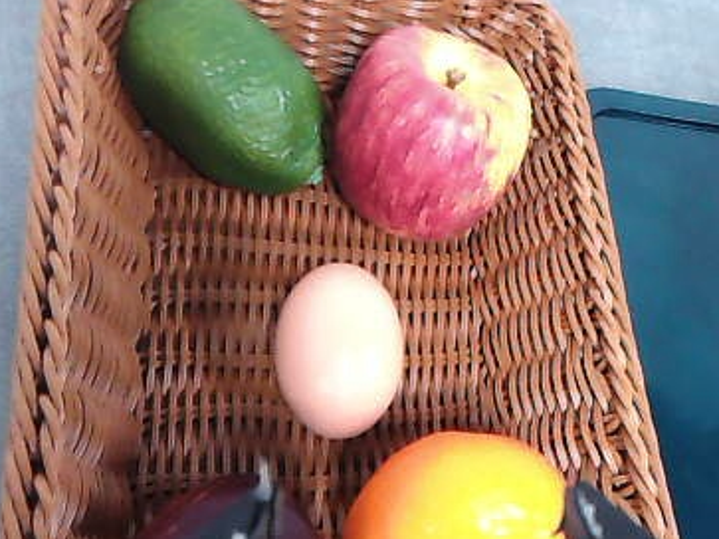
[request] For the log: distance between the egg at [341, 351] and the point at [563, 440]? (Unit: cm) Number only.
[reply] 8.7
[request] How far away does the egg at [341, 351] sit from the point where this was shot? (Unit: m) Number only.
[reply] 0.291
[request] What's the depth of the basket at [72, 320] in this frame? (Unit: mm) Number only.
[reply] 262
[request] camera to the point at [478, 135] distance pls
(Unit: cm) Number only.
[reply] 30.7
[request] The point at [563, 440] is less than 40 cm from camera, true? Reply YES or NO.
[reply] YES
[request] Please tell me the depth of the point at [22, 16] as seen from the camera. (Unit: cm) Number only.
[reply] 37.2
